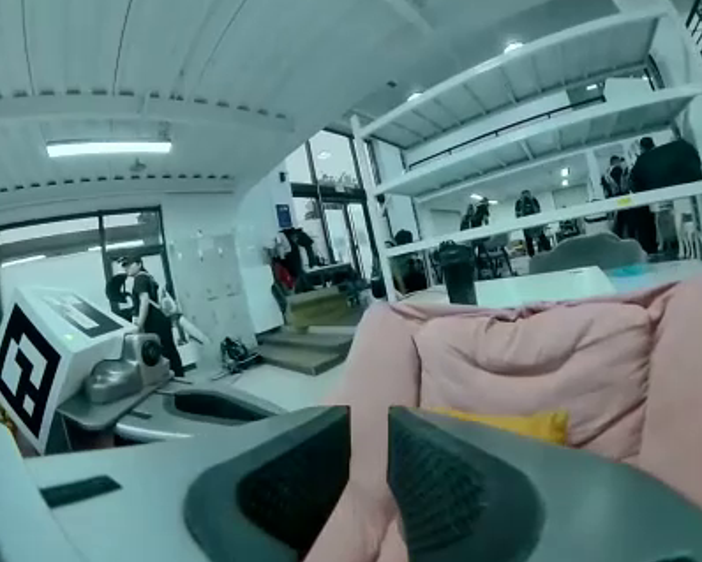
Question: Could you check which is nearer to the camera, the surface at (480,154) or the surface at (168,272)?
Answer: the surface at (480,154)

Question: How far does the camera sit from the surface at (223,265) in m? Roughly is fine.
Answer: roughly 3.9 metres

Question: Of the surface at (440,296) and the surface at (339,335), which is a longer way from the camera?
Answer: the surface at (339,335)

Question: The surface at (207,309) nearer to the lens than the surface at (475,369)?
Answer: nope

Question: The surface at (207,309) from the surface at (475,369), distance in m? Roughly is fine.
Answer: roughly 4.0 metres

